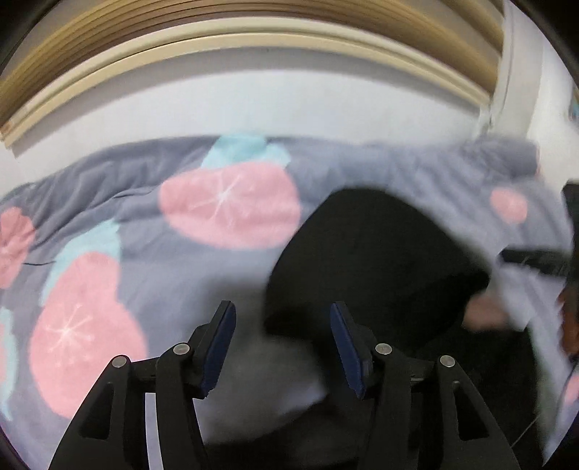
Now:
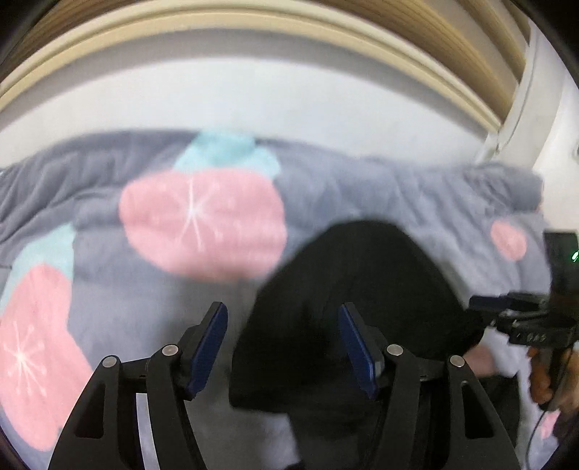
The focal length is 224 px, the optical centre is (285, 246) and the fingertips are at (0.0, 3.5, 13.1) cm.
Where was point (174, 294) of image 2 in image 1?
[212, 260]
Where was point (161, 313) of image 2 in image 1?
[201, 276]
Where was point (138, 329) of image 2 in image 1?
[182, 290]
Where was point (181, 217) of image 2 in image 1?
[213, 202]
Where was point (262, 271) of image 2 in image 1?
[284, 238]
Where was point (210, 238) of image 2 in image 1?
[238, 216]
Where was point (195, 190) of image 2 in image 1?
[223, 181]
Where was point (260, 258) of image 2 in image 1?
[280, 228]
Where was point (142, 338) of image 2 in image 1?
[185, 296]
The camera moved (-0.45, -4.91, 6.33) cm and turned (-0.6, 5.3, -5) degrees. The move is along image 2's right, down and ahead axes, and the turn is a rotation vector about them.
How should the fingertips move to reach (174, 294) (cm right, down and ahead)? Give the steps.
In image 1: (212, 260)
Lens distortion: too large to triangulate
Depth ≈ 22.8 cm
Right of the camera ≈ -12.5 cm
Down from the camera ≈ 5.4 cm
From the fingertips = (right, down, depth) − fingertips = (-12.5, 5.4, 22.8) − (0.0, 3.5, 13.1) = (-12.5, 1.9, 9.7) cm
Would the fingertips close on that exact spot? no
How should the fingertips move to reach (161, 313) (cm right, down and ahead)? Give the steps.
In image 1: (201, 276)
Lens distortion: too large to triangulate
Depth ≈ 21.0 cm
Right of the camera ≈ -13.5 cm
Down from the camera ≈ 7.4 cm
From the fingertips = (right, down, depth) − fingertips = (-13.5, 7.4, 21.0) − (0.0, 3.5, 13.1) = (-13.5, 3.9, 7.9) cm
Would the fingertips close on that exact spot? no
